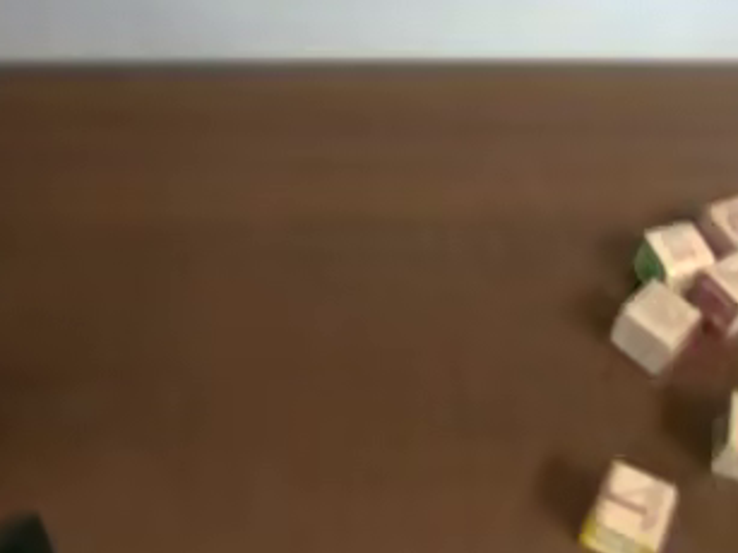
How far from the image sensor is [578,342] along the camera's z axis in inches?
16.40

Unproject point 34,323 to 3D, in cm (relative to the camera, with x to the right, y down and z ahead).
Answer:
(-17.9, 2.5, 44.0)

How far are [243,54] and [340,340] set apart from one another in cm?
25.5

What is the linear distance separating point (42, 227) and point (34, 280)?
0.04 metres

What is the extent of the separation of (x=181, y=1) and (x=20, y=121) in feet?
0.44

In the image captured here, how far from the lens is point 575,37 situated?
21.74 inches

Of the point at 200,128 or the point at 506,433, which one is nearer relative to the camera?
the point at 506,433

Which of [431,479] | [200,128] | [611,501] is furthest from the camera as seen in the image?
[200,128]

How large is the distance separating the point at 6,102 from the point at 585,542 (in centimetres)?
46.9

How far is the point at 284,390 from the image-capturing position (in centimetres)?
40.7

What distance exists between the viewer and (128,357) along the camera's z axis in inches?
16.68

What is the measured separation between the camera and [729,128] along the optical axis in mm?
518

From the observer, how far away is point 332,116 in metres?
0.54

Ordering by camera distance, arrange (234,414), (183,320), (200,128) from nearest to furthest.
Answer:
(234,414) < (183,320) < (200,128)

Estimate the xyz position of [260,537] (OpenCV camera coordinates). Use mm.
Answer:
(-48, 119, 360)

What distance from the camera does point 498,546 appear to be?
13.80 inches

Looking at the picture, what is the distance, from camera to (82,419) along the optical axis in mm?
402

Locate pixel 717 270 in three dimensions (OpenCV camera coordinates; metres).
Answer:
(0.187, -0.003, 0.403)

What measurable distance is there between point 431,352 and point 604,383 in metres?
0.09

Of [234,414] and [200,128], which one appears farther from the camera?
[200,128]

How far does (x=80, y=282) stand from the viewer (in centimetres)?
45.5

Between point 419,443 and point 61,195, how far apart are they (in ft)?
0.90
